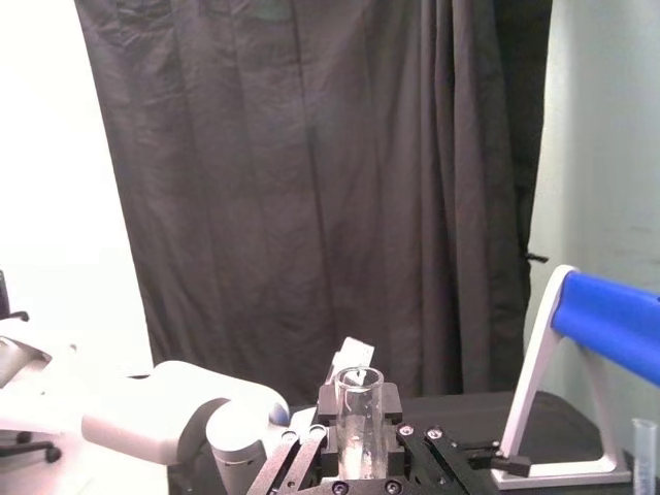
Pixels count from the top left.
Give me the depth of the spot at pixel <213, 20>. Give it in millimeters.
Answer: Roughly 1178 mm.
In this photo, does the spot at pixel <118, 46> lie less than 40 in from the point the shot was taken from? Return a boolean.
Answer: False
